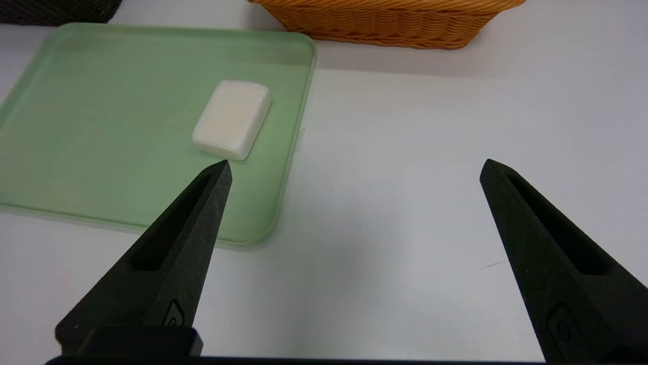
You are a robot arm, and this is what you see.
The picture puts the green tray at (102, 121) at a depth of 0.392 meters.
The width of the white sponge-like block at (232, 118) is 0.062 meters.
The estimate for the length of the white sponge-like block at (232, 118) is 0.088 meters.
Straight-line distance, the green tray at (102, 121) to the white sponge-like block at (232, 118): 0.181 meters.
